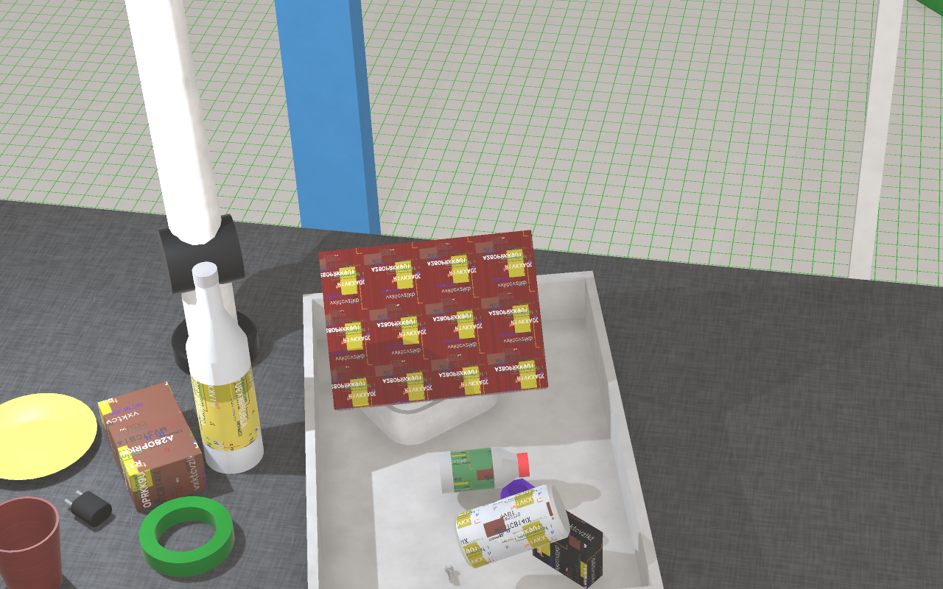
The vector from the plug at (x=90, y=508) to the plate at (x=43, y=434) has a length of 19 cm.
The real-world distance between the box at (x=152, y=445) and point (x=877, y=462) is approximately 91 cm.
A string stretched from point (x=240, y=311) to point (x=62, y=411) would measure 30 cm.
